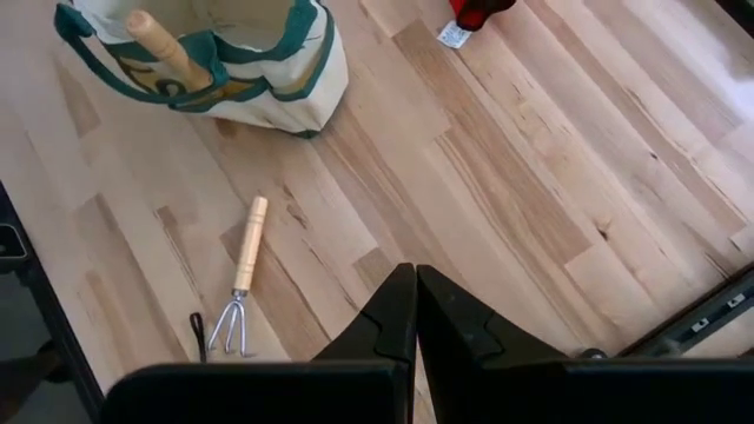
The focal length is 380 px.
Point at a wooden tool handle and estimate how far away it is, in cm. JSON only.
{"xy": [250, 249], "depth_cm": 37.0}
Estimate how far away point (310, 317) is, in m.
0.372
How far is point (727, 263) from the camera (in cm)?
34.0
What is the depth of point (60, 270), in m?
0.408
